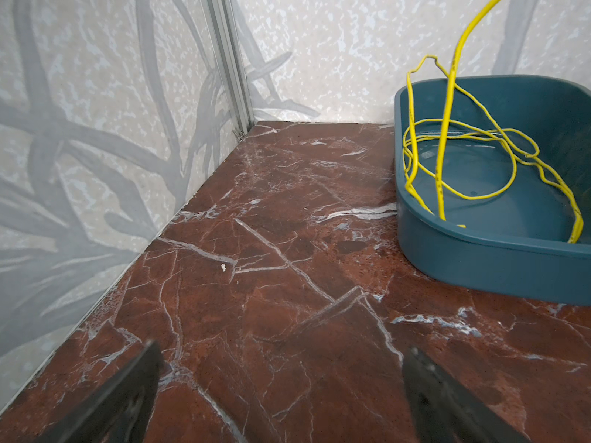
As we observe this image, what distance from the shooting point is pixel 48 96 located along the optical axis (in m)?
0.214

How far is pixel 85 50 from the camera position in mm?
236

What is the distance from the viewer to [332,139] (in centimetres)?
37.4

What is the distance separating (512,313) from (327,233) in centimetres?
14.5

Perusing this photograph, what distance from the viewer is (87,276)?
10.49 inches

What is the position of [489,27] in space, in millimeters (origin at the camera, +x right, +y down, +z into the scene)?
(236, -223, 320)

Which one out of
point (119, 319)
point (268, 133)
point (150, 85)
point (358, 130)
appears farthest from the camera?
point (268, 133)

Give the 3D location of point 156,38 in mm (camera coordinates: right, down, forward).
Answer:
(-178, -218, 305)

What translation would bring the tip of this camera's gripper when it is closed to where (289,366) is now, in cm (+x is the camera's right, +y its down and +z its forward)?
(0.2, 4.3, 7.7)

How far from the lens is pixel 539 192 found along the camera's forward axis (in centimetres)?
24.9

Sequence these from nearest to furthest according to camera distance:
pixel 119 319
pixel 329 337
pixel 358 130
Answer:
pixel 329 337 → pixel 119 319 → pixel 358 130

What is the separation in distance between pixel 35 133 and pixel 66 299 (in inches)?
6.17

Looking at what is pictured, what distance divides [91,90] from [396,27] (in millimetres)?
381

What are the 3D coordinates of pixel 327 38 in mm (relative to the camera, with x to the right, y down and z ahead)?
(47, -256, 374)

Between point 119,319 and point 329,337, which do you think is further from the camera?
point 119,319

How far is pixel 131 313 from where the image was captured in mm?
209

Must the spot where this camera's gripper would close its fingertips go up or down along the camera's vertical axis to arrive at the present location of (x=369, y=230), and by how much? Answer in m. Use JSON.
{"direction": "up", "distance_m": 0.042}

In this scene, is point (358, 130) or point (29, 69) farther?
point (358, 130)

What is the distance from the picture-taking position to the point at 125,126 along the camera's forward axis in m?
0.285

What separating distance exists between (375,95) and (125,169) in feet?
1.238

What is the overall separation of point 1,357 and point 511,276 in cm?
41.2

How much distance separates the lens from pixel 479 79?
29.7cm

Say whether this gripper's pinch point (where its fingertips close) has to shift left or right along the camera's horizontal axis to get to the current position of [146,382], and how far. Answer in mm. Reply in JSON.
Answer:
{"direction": "left", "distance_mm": 46}

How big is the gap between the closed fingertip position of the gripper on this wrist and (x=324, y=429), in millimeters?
86

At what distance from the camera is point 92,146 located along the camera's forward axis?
25.5 centimetres

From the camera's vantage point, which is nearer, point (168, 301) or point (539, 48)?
point (168, 301)

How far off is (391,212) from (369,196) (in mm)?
31
